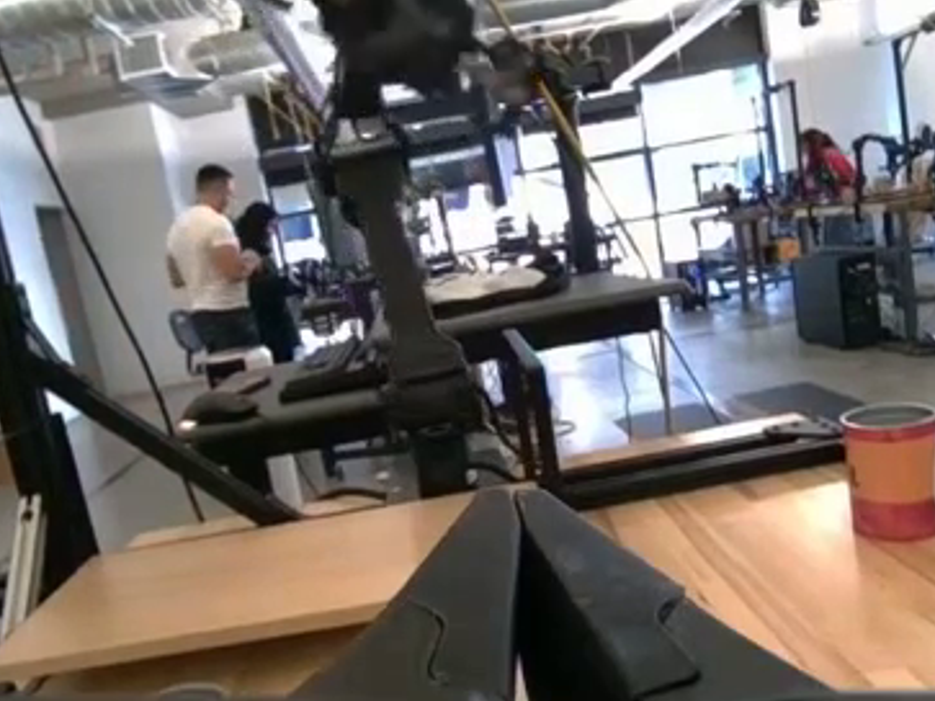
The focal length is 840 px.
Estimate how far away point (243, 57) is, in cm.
516.9
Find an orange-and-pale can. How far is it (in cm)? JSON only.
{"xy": [892, 431], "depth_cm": 59.1}
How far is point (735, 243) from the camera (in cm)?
521.1
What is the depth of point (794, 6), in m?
5.28
